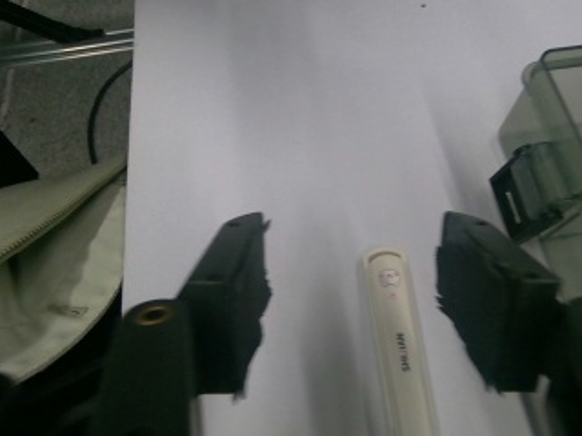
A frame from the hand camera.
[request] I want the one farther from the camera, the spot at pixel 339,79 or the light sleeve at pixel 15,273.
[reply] The light sleeve at pixel 15,273.
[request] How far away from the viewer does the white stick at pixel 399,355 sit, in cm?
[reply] 12.7 cm.
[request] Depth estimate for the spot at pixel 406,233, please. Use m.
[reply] 0.145 m.
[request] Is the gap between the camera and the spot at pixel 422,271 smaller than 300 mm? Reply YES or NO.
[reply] YES.
